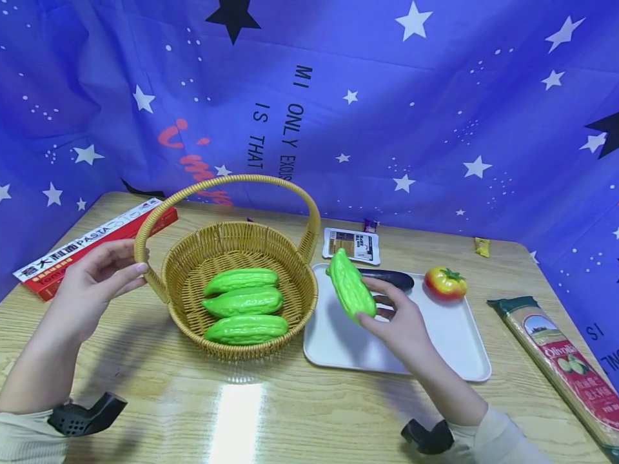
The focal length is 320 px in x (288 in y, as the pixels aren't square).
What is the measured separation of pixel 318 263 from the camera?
62.4cm

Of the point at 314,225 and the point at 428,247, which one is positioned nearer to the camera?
the point at 314,225

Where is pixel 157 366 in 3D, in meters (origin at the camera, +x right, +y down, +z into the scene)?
(-0.221, 0.217, 0.458)

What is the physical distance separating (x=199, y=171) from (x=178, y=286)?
0.802 feet

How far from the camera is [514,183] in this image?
0.64 meters

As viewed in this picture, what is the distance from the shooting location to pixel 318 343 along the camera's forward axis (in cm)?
50.8

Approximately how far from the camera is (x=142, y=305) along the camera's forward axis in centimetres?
53.4

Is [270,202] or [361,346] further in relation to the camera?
[270,202]

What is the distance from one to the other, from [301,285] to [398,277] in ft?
0.59

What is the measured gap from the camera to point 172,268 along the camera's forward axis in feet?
1.74

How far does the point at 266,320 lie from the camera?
47.7 centimetres

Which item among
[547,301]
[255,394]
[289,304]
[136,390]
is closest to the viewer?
[136,390]

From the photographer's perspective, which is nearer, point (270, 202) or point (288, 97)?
point (288, 97)

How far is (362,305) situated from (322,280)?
17.1cm

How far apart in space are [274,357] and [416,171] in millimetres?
458

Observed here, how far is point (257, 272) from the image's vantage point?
0.54 metres

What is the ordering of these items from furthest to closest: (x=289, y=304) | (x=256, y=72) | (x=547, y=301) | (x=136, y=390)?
1. (x=547, y=301)
2. (x=289, y=304)
3. (x=256, y=72)
4. (x=136, y=390)

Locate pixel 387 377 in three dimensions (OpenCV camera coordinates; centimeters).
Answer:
(12.0, 25.0, 48.9)

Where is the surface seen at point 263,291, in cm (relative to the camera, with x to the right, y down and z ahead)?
(-7.5, 10.7, 51.3)

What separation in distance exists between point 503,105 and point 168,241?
66.0 centimetres

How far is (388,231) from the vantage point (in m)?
0.74

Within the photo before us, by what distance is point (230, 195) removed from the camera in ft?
2.31

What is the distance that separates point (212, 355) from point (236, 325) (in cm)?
7.0
